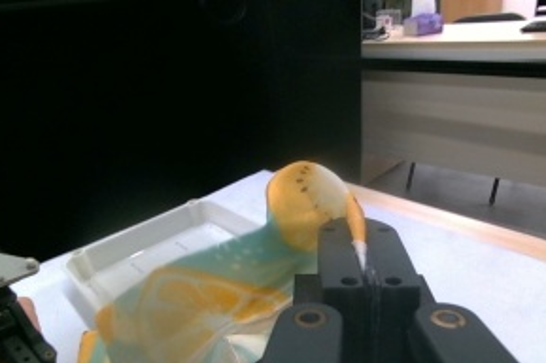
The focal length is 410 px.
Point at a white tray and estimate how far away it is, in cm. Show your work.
Pixel: (110, 265)
Edge pixels: (71, 296), (221, 206)
Apparent size = √((221 - 71)² + (296 - 206)²) = 175 px
Real size ≈ 21.5 cm
Depth = focal length · real size / apparent size = 410 · 21.5 / 175 = 50.4 cm
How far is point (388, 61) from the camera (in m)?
1.26
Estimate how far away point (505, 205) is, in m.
1.87
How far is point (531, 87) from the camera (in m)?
1.32
